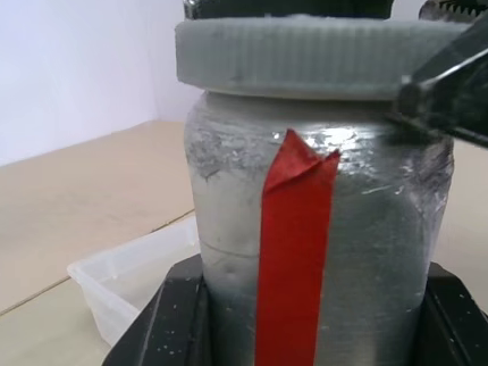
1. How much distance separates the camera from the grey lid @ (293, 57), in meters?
0.057 meters
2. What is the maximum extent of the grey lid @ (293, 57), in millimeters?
35 millimeters
